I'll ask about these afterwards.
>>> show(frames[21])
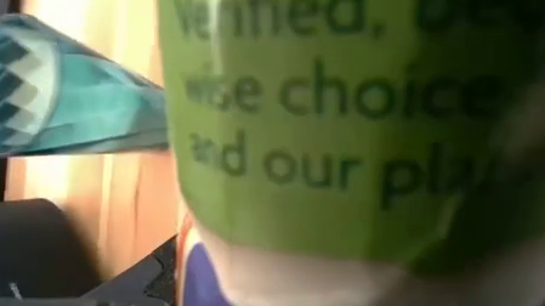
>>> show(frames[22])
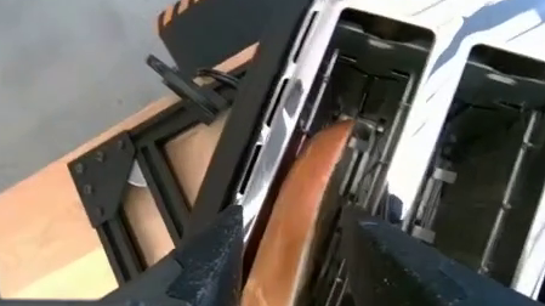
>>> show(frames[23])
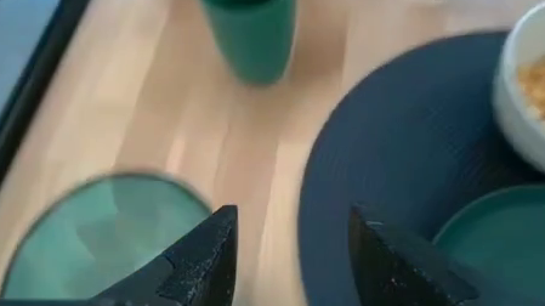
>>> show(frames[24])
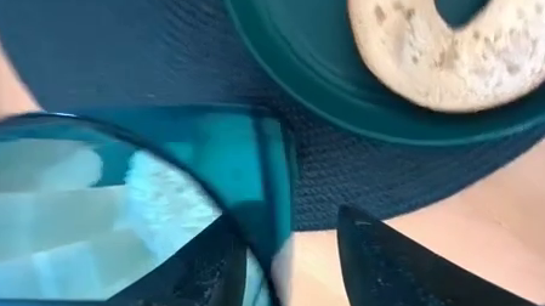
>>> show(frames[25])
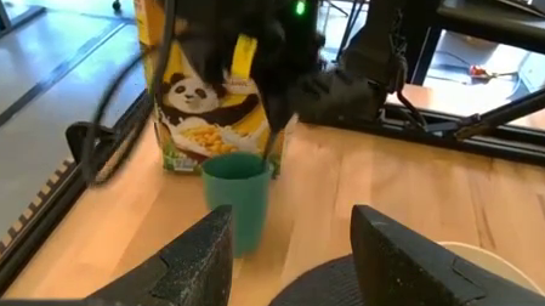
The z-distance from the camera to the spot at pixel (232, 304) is 42.8 centimetres.
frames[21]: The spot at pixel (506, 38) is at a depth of 5.3 centimetres.
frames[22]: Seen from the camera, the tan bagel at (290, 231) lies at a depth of 13.1 centimetres.
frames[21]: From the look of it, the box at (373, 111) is 5.4 centimetres from the camera.
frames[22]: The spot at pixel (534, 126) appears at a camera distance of 13.8 centimetres.
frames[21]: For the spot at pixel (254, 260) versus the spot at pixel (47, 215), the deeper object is the spot at pixel (47, 215).
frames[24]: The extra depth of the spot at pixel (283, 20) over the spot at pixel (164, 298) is 14.2 centimetres.
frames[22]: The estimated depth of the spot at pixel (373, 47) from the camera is 14.4 centimetres.
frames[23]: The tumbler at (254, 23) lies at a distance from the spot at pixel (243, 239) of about 16.3 centimetres.
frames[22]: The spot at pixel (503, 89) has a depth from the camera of 13.6 centimetres.
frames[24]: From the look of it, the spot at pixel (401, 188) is 22.1 centimetres from the camera.
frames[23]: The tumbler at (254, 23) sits 28.3 centimetres from the camera.
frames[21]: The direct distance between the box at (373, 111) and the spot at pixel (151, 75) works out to 36.6 centimetres.
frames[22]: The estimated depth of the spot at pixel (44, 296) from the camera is 31.5 centimetres.
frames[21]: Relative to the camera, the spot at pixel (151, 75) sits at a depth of 38.7 centimetres.
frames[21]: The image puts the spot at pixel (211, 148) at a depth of 6.3 centimetres.
